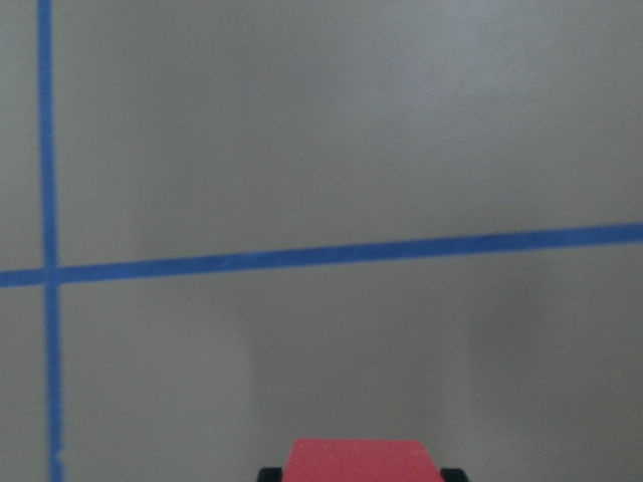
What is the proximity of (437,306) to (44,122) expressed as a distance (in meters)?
0.26

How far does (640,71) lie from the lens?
0.24 m

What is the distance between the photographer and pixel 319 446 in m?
0.17

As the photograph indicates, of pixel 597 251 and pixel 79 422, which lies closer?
pixel 597 251

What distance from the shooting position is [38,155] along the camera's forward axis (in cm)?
28.4

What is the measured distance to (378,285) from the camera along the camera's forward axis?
24.8 cm

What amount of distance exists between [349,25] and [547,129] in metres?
0.12

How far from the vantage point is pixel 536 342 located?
0.23m

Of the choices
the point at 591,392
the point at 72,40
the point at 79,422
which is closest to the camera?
the point at 591,392

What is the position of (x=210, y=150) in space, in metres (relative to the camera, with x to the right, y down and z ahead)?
(-0.064, -0.052, 0.268)

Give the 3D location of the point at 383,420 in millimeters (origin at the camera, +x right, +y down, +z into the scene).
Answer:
(32, 94, 241)

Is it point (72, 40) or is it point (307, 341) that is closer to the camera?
point (307, 341)

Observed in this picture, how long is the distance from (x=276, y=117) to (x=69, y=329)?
0.566ft

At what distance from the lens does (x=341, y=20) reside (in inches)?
10.44

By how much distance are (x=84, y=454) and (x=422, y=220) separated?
23.0 cm

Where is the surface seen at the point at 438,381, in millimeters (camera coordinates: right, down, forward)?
(60, 73, 239)

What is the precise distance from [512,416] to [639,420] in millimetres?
60

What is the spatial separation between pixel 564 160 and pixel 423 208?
0.250 feet

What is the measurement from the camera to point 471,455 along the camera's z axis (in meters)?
0.23

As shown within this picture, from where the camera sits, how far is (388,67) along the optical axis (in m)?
0.26

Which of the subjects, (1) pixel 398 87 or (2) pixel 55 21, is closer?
(1) pixel 398 87

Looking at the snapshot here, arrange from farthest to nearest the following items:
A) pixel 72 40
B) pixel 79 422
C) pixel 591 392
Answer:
pixel 72 40 > pixel 79 422 > pixel 591 392

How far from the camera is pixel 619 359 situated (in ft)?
0.75
